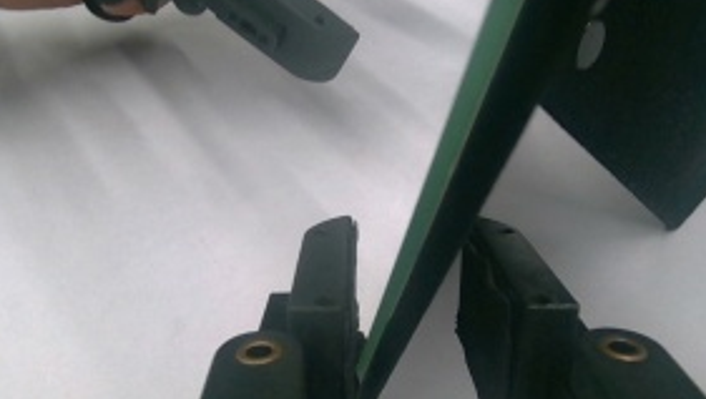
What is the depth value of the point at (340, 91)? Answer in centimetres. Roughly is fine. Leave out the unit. 23
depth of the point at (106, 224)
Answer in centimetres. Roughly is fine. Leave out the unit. 20
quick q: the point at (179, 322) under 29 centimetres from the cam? Yes.
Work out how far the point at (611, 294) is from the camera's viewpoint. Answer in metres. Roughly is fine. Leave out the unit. 0.16
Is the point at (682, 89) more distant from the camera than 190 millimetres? No.
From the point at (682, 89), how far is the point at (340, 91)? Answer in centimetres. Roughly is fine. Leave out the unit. 13
